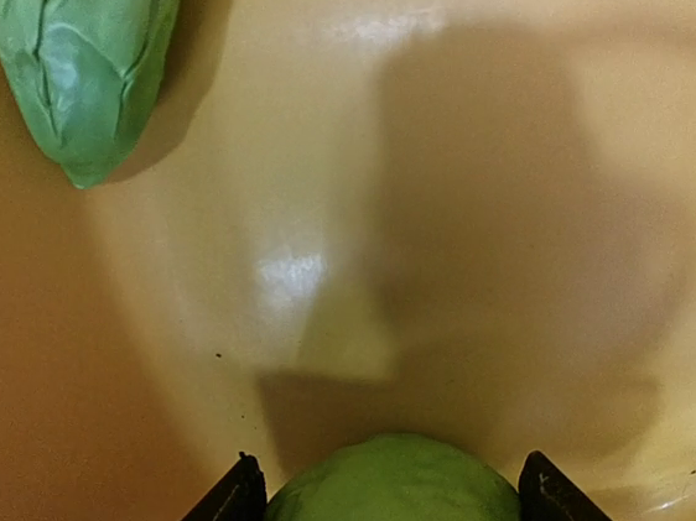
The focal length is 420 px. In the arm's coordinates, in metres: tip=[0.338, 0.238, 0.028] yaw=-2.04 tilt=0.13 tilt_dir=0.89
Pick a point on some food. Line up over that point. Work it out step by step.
Food: pixel (394, 498)
Going straight down, the gripper lands at: (399, 430)
Offset right in the image ≈ 0.003 m
Offset up in the image ≈ 0.019 m, ignoring height (the point only appears below the landing spot because of the viewpoint)
Image right, in the arm's axes = (cos(yaw), sin(yaw)) = (cos(-2.04), sin(-2.04)) = (-0.452, -0.892)
Image up, in the arm's axes = (-sin(yaw), cos(yaw)) = (0.892, -0.452)
Move = offset right · image right + offset up · image up = 0.003 · (-0.452, -0.892) + 0.019 · (0.892, -0.452) = (0.016, -0.011) m
New position = tip + move = (0.338, 0.238) + (0.016, -0.011) = (0.354, 0.227) m
Length of the move = √(0.016² + (-0.011)²) = 0.019 m
Lined up before the move (within 0.02 m)? 0.019 < 0.02, so yes
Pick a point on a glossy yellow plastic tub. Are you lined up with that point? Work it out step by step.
Glossy yellow plastic tub: pixel (457, 204)
Going straight down, the gripper lands at: (399, 430)
Offset right in the image ≈ 0.012 m
Offset up in the image ≈ 0.062 m
Image right, in the arm's axes = (cos(yaw), sin(yaw)) = (cos(-2.04), sin(-2.04)) = (-0.452, -0.892)
Image up, in the arm's axes = (-sin(yaw), cos(yaw)) = (0.892, -0.452)
Move = offset right · image right + offset up · image up = 0.012 · (-0.452, -0.892) + 0.062 · (0.892, -0.452) = (0.050, -0.039) m
New position = tip + move = (0.338, 0.238) + (0.050, -0.039) = (0.388, 0.199) m
Length of the move = √(0.050² + (-0.039)²) = 0.063 m
Lined up (within 0.02 m)? 0.063 ≥ 0.02, so no
